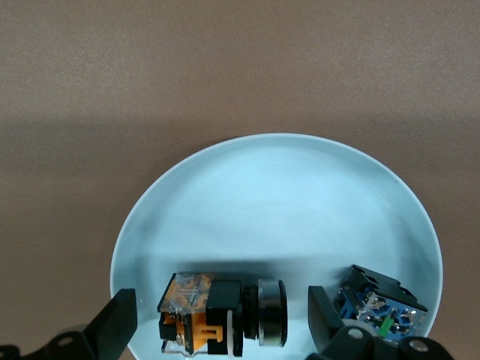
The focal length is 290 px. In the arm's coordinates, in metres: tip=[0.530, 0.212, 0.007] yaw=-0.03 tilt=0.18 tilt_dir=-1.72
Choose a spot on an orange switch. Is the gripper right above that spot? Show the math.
Orange switch: pixel (222, 313)
Going straight down, the gripper lands at: (224, 293)
Gap right in the picture ≈ 0.000 m
Gap up in the picture ≈ 0.002 m
Picture right, in the arm's axes = (cos(yaw), sin(yaw)) = (cos(-0.03), sin(-0.03)) = (1.000, -0.030)
Picture up, in the arm's axes = (-sin(yaw), cos(yaw)) = (0.030, 1.000)
Move = gap right × picture right + gap up × picture up = 0.000 × (1.000, -0.030) + 0.002 × (0.030, 1.000) = (0.000, 0.002) m
Goal = tip + move = (0.530, 0.212) + (0.000, 0.002) = (0.530, 0.214) m
Distance to move = √(0.000² + 0.002²) = 0.002 m
Lined up (within 0.02 m)? 0.002 < 0.02, so yes
